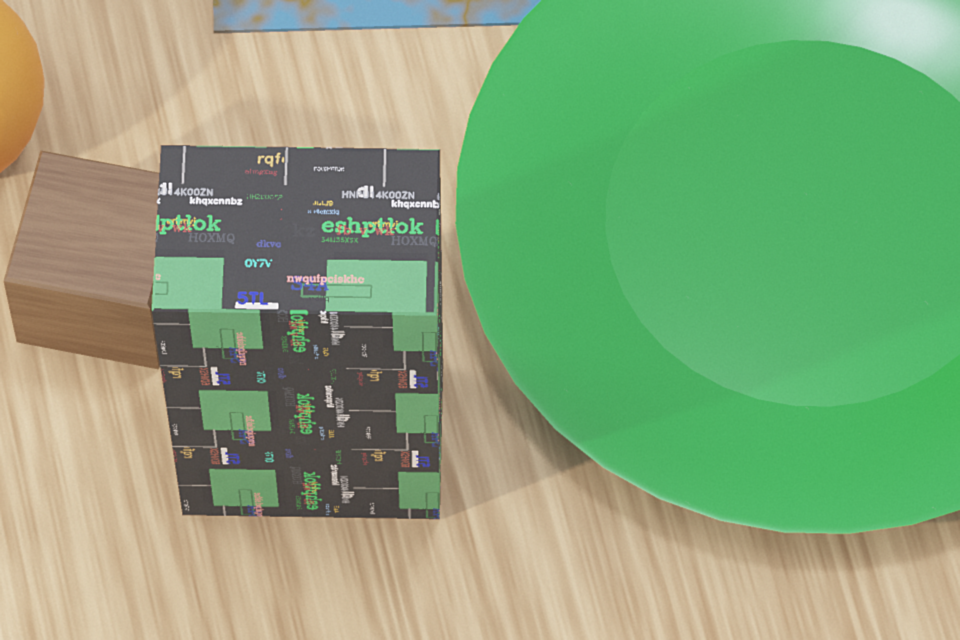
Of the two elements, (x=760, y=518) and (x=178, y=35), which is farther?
(x=178, y=35)

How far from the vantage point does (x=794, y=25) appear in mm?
1718

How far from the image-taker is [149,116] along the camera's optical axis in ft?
5.610

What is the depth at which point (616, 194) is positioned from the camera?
1688 millimetres

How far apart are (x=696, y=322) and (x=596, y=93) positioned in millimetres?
100

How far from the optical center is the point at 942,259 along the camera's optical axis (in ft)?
5.502

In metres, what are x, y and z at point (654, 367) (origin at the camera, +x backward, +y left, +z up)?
(-1.654, -0.064, -0.017)

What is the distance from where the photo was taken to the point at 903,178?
1691 millimetres

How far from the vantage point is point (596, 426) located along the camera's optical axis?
5.363 ft

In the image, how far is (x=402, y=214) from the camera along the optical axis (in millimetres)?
1497

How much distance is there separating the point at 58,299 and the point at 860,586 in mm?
308

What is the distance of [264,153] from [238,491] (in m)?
0.162

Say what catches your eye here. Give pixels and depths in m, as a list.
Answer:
- box [301,329]: 1.494 m

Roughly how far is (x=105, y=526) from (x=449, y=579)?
0.417 ft

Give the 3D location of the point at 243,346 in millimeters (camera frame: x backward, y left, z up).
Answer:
(-1506, 79, -9)

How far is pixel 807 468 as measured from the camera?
1.632 meters
